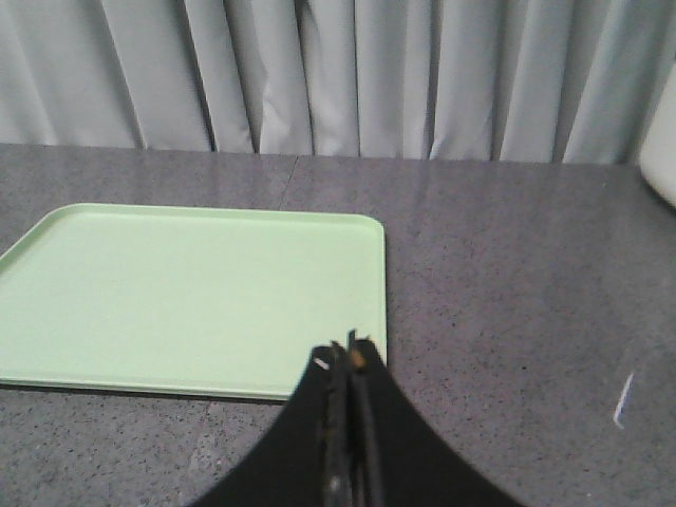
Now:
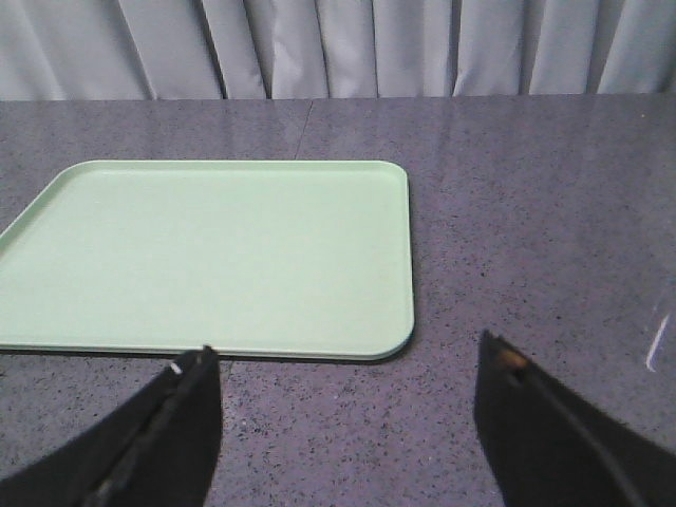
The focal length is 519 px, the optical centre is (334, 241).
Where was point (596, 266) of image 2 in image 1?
[559, 321]
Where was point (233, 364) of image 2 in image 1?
[211, 405]
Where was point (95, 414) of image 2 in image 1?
[71, 450]
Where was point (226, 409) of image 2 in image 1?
[202, 448]
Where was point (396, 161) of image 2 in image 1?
[375, 215]
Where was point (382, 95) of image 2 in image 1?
[364, 155]
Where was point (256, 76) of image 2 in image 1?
[245, 132]
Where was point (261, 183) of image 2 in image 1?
[245, 231]
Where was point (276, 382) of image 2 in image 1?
[252, 423]
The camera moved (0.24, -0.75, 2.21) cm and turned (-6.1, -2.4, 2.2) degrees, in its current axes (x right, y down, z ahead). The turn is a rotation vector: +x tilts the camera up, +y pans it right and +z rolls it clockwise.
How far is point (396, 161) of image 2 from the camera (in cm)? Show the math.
In image 1: (375, 215)
Lens distortion: small
Corrected for the turn = (375, 215) rotated by (6.1, 2.4, -2.2) degrees = (395, 157)
Shift in y = 157 - 161 = -4 px, too small to triangulate
Depth: about 58.4 cm
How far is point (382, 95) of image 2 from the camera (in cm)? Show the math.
In image 1: (364, 155)
Lens distortion: small
Corrected for the turn = (364, 155) rotated by (6.1, 2.4, -2.2) degrees = (382, 95)
Shift in x = 382 - 382 = 0 px, too small to triangulate
Depth: about 73.1 cm
